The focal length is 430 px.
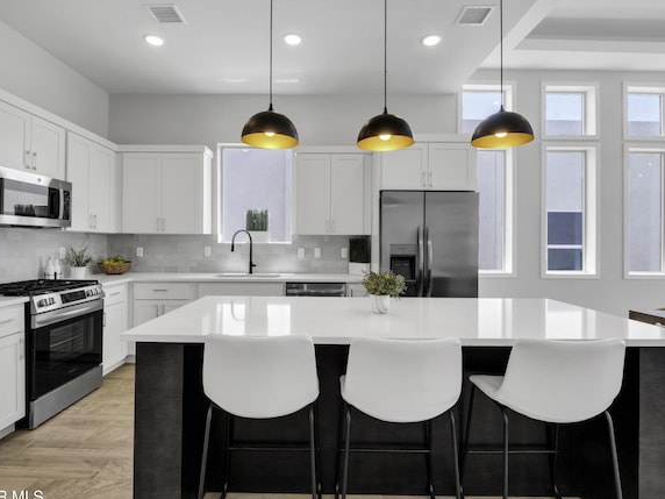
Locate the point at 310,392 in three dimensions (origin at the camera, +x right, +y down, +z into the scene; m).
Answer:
(-0.08, 0.55, 1.67)

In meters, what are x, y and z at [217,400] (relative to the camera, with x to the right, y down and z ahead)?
(-0.44, 0.58, 1.65)

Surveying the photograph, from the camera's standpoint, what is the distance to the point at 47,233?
12.3ft

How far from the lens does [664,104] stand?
5.13 meters

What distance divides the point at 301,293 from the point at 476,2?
2.78 metres

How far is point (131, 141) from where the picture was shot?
15.7ft

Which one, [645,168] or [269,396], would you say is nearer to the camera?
[269,396]

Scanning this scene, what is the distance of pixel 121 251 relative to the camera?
4788 millimetres

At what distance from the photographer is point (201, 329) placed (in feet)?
5.96

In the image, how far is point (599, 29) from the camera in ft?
14.8

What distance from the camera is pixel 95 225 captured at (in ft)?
13.4

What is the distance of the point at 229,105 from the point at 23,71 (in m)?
1.94

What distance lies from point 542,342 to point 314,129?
377 centimetres

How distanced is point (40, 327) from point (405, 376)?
2481mm

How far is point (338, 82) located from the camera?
4433 millimetres

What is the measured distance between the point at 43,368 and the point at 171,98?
10.5 ft

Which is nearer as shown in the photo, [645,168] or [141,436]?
[141,436]

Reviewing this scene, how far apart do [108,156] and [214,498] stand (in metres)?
3.52

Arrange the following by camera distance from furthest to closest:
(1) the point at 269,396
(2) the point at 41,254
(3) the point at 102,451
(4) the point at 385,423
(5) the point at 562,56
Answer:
(5) the point at 562,56 → (2) the point at 41,254 → (3) the point at 102,451 → (4) the point at 385,423 → (1) the point at 269,396

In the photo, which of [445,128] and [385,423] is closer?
[385,423]

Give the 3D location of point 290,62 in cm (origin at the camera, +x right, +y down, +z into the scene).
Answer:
(-39, -173, 393)

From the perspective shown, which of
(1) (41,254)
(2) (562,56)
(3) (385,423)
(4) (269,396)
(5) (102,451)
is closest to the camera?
(4) (269,396)

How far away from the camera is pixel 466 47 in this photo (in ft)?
11.9
